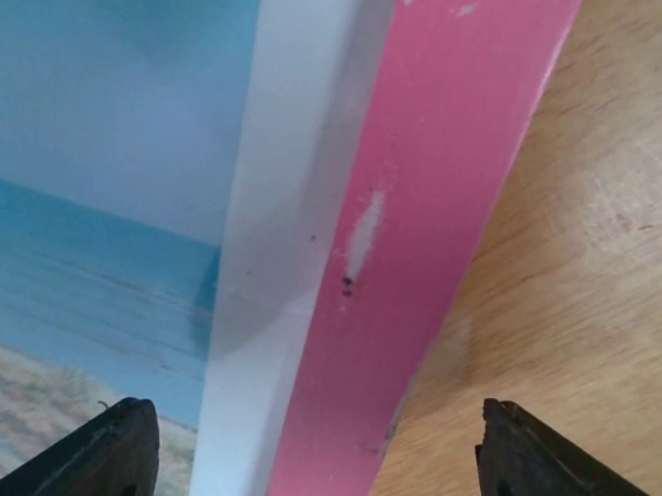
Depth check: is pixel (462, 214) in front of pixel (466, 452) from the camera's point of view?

Yes

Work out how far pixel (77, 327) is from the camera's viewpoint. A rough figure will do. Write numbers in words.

Four inches

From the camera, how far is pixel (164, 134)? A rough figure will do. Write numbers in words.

Three inches

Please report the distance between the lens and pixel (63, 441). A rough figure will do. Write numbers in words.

Three inches

